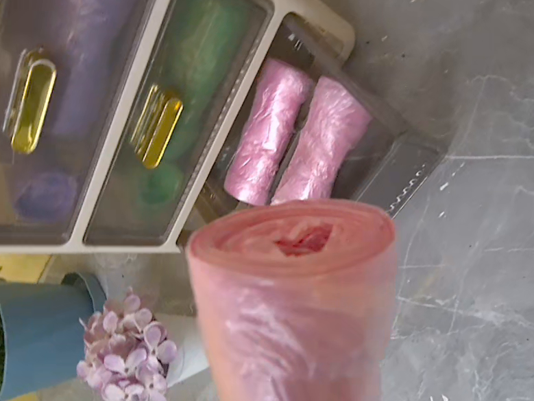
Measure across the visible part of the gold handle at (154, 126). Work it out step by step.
Real size ≈ 4.6 cm
Endpoints: (140, 160), (169, 91)
Size in pixels = sqrt((169 - 140)^2 + (160 - 91)^2) = 75 px
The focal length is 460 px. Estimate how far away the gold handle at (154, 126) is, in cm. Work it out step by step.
Distance = focal length * real size / size in pixels = 460 * 4.6 / 75 = 28.2 cm
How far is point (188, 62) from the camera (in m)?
0.283
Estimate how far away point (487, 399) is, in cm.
29.1
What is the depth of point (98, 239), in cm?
32.9
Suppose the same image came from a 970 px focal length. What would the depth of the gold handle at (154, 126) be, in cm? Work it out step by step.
Distance = focal length * real size / size in pixels = 970 * 4.6 / 75 = 59.5 cm
